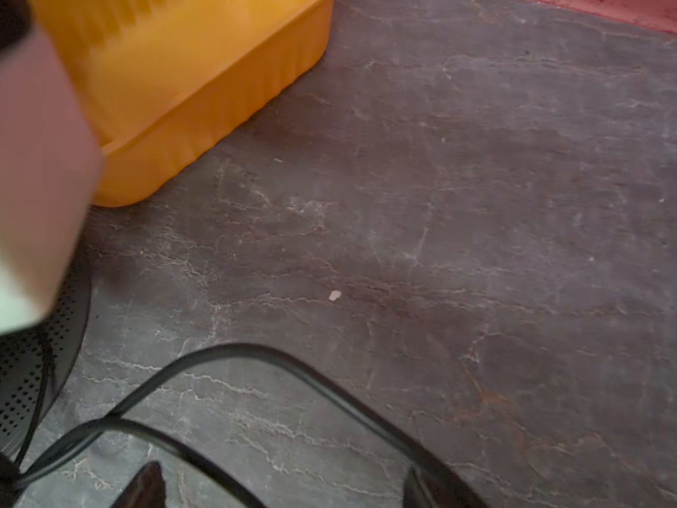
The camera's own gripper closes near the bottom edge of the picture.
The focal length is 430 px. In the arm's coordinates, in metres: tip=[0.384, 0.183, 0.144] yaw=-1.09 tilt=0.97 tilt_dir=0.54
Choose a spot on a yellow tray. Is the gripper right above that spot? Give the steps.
Yellow tray: pixel (185, 10)
Spot straight below the gripper: (296, 492)
Error right in the picture ≈ -0.081 m
Error up in the picture ≈ 0.335 m
Picture right, in the arm's axes = (cos(yaw), sin(yaw)) = (cos(-1.09), sin(-1.09)) = (0.462, -0.887)
Picture up, in the arm's axes = (-sin(yaw), cos(yaw)) = (0.887, 0.462)
Move = error right × picture right + error up × picture up = -0.081 × (0.462, -0.887) + 0.335 × (0.887, 0.462) = (0.260, 0.227) m
Goal = tip + move = (0.384, 0.183) + (0.260, 0.227) = (0.644, 0.410) m
Length of the move = √(0.260² + 0.227²) = 0.345 m
Lined up (within 0.02 m)? 0.345 ≥ 0.02, so no
